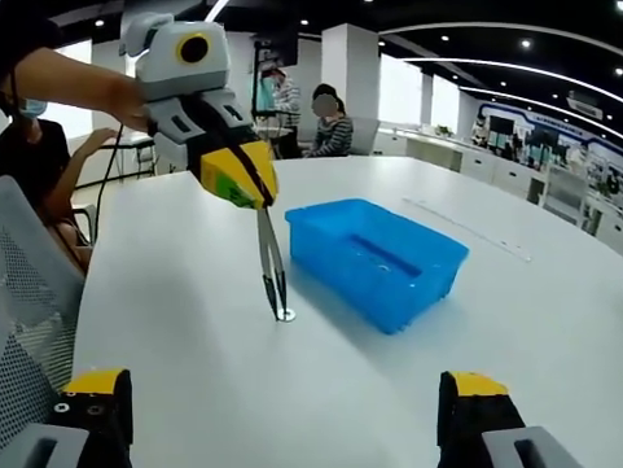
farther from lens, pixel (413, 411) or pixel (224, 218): pixel (224, 218)
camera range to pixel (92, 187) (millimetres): 3117
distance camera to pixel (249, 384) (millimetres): 156
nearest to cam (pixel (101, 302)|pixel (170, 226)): pixel (101, 302)
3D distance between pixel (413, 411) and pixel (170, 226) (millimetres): 382
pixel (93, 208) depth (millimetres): 861
